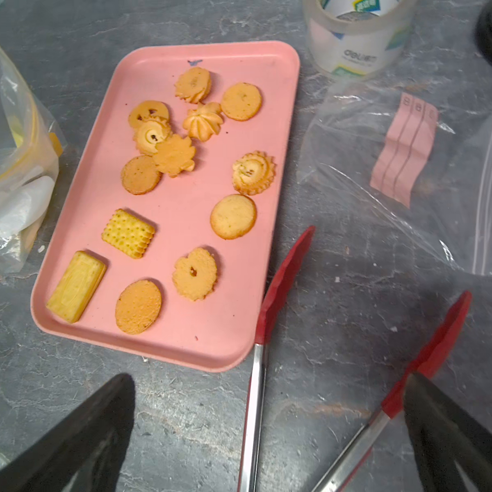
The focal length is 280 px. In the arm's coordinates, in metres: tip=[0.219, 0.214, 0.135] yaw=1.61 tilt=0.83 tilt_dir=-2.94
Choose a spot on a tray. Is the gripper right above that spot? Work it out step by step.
Tray: pixel (279, 128)
Where the gripper would land: (300, 370)
Error right in the picture ≈ -0.014 m
Error up in the picture ≈ 0.204 m
Picture right, in the arm's axes = (cos(yaw), sin(yaw)) = (cos(1.61), sin(1.61)) = (-0.039, 0.999)
Picture up, in the arm's axes = (-sin(yaw), cos(yaw)) = (-0.999, -0.039)
Move = error right × picture right + error up × picture up = -0.014 × (-0.039, 0.999) + 0.204 × (-0.999, -0.039) = (-0.203, -0.022) m
New position = tip + move = (0.219, 0.214) + (-0.203, -0.022) = (0.016, 0.192) m
Distance to move = √((-0.203)² + (-0.022)²) = 0.204 m
Lined up (within 0.02 m)? 0.204 ≥ 0.02, so no
